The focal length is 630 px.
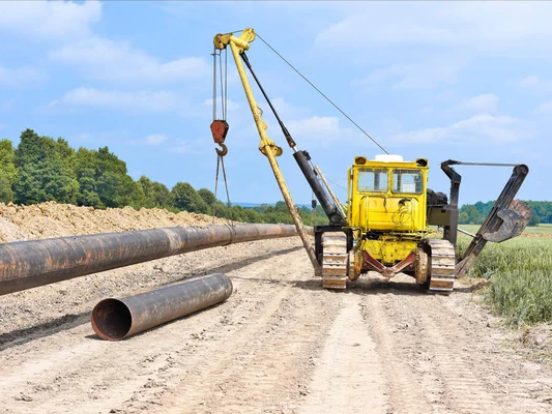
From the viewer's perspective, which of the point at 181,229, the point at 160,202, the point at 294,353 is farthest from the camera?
the point at 160,202

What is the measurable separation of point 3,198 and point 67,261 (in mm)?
37030

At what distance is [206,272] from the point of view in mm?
18010

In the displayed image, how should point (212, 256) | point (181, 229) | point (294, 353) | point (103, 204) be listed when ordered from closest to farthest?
1. point (294, 353)
2. point (181, 229)
3. point (212, 256)
4. point (103, 204)

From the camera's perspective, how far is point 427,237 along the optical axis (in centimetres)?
1689

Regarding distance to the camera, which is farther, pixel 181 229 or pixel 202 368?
pixel 181 229

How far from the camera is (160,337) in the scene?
9.25 metres

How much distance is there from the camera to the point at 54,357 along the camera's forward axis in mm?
8020

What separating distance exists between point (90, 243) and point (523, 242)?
2837 centimetres

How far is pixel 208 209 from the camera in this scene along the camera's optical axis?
196 ft

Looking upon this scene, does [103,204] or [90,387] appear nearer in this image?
[90,387]

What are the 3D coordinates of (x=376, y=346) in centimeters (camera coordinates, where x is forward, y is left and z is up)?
(907, -145, -201)

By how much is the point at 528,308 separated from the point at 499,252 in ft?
38.2

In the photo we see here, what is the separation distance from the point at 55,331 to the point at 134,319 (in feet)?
5.05

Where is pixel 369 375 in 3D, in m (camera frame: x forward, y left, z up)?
(7.39, -1.10, -1.98)

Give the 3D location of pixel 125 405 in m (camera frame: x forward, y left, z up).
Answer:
(6.12, 1.46, -1.92)

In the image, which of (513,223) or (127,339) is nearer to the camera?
(127,339)

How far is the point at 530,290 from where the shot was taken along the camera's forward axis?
12259 millimetres

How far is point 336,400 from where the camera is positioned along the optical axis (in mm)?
6399

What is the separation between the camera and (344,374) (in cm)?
742

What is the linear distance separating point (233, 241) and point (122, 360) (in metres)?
13.6

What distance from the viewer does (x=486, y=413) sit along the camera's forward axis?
615cm

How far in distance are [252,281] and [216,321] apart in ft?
19.5
